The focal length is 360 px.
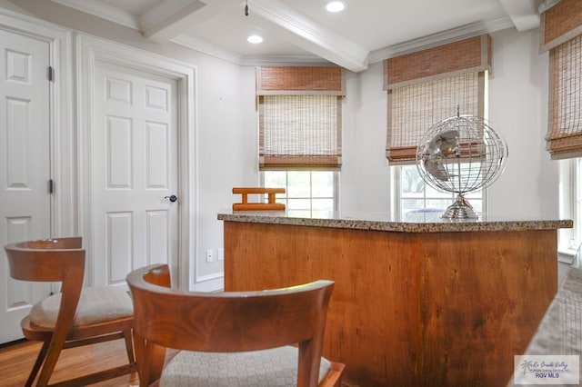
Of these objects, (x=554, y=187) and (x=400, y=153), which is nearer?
(x=554, y=187)

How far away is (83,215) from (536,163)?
347 cm

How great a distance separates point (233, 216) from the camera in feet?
6.10

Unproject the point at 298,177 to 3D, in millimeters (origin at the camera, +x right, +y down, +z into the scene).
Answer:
(86, -176, 4012)

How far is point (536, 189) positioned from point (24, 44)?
3821 mm

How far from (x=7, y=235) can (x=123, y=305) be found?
1.46 m

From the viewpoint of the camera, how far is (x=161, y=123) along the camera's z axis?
128 inches

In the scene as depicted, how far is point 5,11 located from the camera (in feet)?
7.48

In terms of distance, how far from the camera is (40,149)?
8.07ft

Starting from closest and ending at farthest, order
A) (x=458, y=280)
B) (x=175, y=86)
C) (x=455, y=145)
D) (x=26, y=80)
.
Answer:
(x=458, y=280) → (x=455, y=145) → (x=26, y=80) → (x=175, y=86)

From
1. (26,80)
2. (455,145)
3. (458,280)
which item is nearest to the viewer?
(458,280)

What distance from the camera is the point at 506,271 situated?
4.36 ft

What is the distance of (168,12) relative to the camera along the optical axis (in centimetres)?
270

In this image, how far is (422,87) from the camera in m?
3.45

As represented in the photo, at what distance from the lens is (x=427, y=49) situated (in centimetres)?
339

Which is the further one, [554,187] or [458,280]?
[554,187]

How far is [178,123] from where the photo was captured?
11.0ft

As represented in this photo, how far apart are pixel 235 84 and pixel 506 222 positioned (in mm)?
3122

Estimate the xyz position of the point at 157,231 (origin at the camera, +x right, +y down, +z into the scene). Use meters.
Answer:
(-1.18, 0.33, 3.20)

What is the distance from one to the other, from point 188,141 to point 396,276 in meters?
2.53

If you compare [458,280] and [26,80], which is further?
[26,80]

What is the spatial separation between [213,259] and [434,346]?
2609 mm

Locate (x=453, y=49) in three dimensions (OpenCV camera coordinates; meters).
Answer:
(1.45, -1.29, 3.23)
